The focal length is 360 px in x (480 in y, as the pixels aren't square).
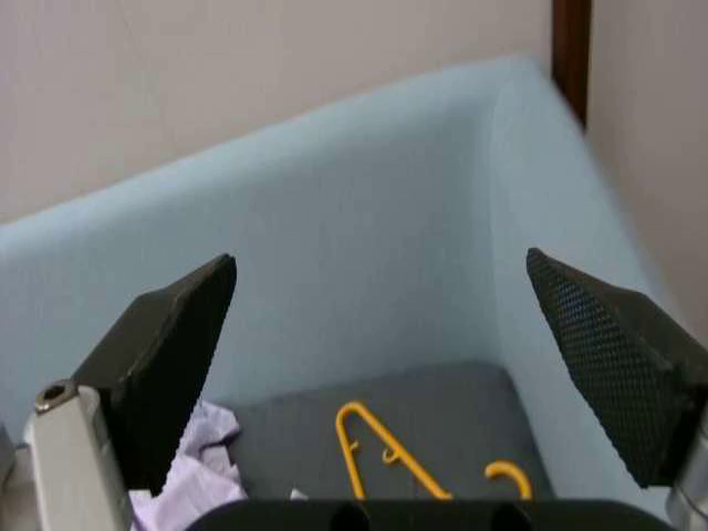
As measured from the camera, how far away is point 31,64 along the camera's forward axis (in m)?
0.617

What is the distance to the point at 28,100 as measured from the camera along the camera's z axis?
63.8cm

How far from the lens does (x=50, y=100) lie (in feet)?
2.091

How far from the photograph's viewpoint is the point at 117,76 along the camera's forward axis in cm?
62.0

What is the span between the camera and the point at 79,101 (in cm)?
63.7

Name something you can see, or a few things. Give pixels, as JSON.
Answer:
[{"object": "hanger", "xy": [405, 456]}]

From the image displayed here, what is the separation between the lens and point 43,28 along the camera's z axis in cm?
59.4

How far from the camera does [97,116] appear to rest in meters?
0.647

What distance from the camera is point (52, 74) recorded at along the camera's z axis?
621 millimetres
